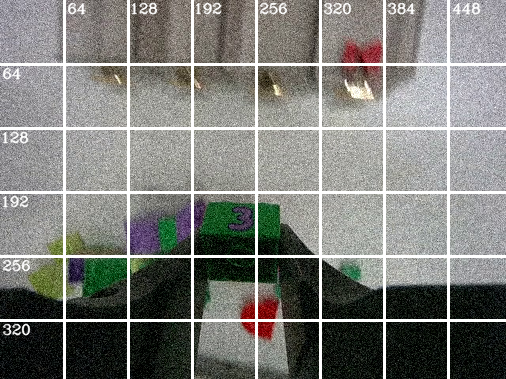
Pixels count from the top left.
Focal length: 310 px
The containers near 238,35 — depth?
About 31.7 centimetres.

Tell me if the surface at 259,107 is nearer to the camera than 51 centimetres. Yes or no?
Yes.

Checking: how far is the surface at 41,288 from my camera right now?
Its depth is about 39.5 centimetres.

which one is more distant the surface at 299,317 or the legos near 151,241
That's the legos near 151,241.

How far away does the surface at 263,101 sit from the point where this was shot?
Roughly 32.4 centimetres from the viewpoint.

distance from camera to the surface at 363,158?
I'd estimate 31.4 centimetres.

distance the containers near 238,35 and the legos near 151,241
The distance is about 22.7 centimetres.

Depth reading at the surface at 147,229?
About 31.2 centimetres from the camera.

